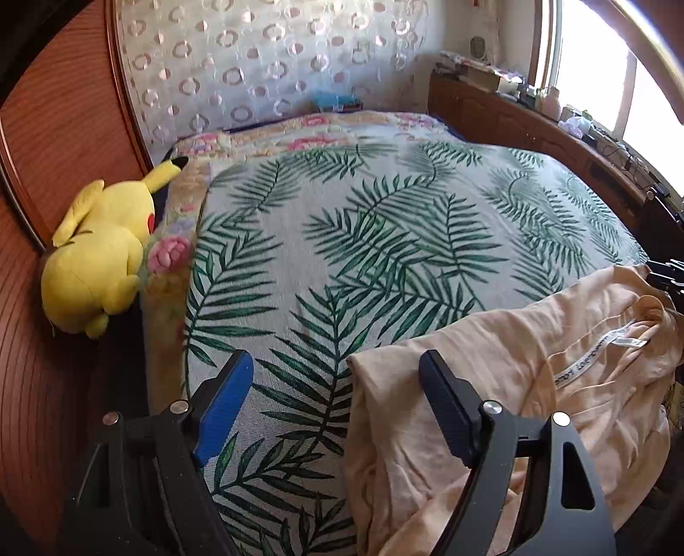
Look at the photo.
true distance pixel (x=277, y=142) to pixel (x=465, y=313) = 1084 millimetres.
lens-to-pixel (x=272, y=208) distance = 233 millimetres.
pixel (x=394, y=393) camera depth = 115 millimetres.
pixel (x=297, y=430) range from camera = 122 millimetres.
